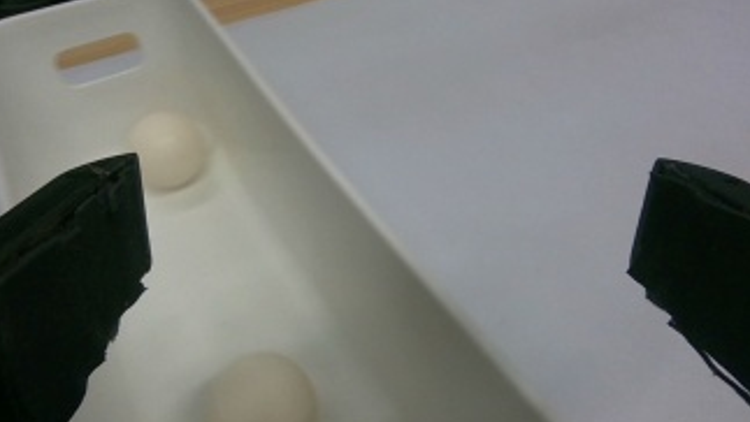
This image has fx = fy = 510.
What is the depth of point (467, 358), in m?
0.127
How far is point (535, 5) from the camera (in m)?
0.419
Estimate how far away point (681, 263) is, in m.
0.078
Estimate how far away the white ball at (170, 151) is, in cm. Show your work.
Physical span: about 4.3 cm
Edges: (158, 111), (181, 184)
Apparent span = sqrt((181 - 158)^2 + (184 - 111)^2) = 77 px
Distance from the camera = focal length * physical span / apparent span = 510 * 4.3 / 77 = 28.5 cm
